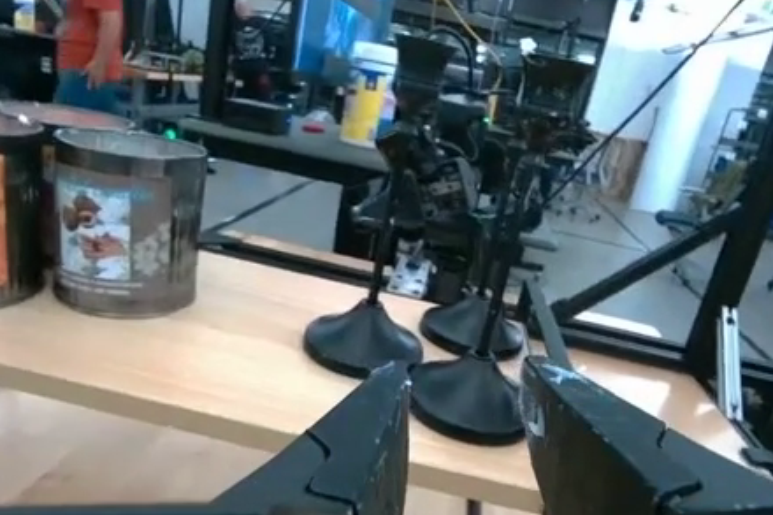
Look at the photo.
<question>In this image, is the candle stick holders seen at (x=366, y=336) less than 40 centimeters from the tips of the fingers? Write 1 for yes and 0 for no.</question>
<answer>1</answer>
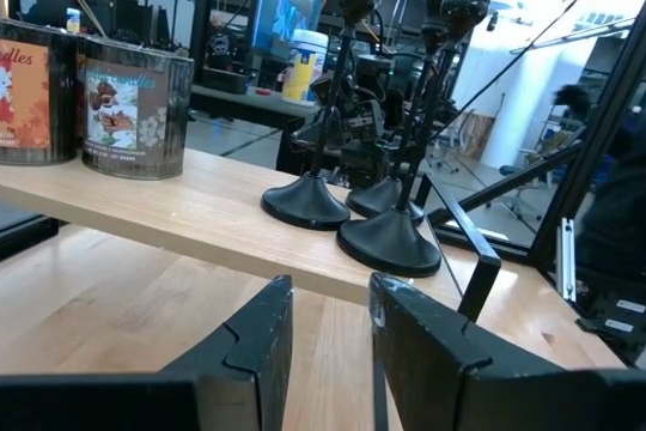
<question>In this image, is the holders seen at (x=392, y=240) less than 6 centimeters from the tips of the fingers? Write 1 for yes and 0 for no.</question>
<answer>0</answer>
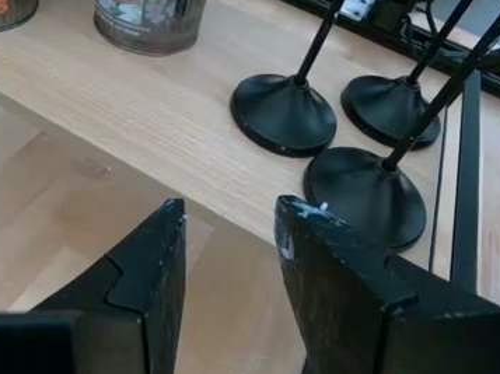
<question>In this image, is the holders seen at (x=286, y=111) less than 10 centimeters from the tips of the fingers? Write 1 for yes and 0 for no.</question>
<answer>0</answer>
